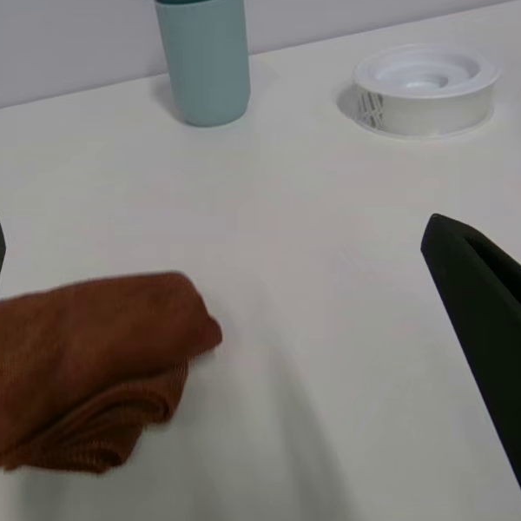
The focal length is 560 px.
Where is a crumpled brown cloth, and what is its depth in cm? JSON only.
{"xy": [83, 364], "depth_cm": 24.4}
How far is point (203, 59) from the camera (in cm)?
44.6
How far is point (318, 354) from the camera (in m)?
0.271
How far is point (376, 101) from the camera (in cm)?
41.6
